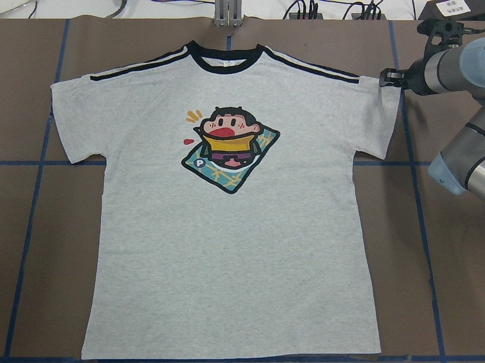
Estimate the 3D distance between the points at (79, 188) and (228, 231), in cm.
32.5
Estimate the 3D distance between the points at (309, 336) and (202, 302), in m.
0.21
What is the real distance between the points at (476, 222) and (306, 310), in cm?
40.7
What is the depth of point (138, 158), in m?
0.90
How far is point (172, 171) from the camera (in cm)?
88.6
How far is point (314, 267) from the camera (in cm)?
81.8
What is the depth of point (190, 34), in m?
1.02
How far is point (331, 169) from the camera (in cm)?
88.6
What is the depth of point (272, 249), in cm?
82.6
